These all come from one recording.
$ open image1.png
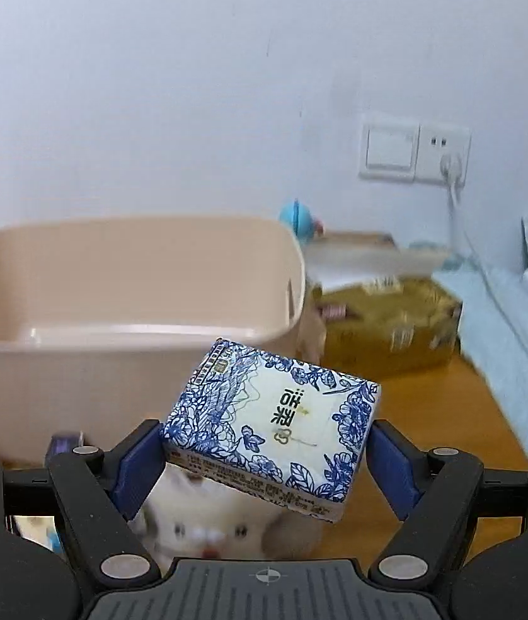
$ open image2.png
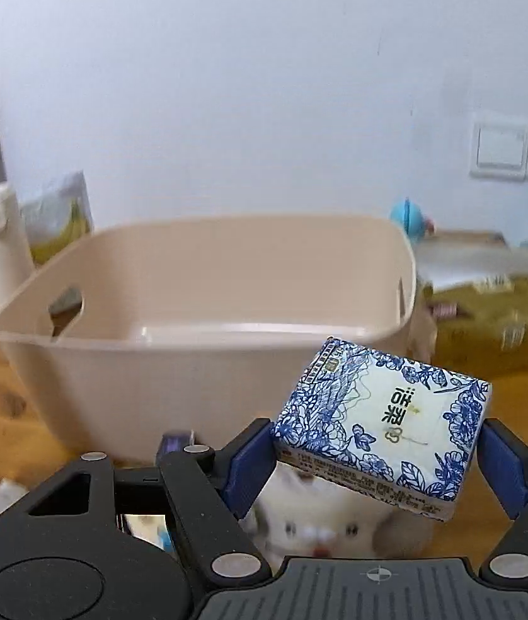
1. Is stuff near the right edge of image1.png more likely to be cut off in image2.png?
yes
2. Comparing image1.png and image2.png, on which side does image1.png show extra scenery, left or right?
right
